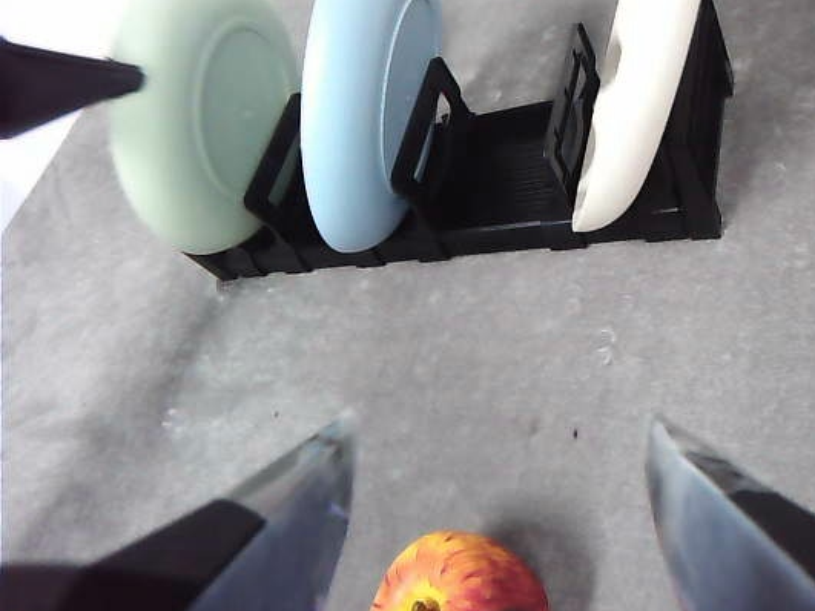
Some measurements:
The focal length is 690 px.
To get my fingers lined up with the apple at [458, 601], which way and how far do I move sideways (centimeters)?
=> 1.7 centimeters left
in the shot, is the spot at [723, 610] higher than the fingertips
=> no
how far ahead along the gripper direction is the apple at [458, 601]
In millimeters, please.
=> around 95 millimeters
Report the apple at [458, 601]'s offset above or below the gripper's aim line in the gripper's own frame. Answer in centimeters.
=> 13.5 centimeters down
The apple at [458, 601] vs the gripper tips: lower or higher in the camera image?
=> lower
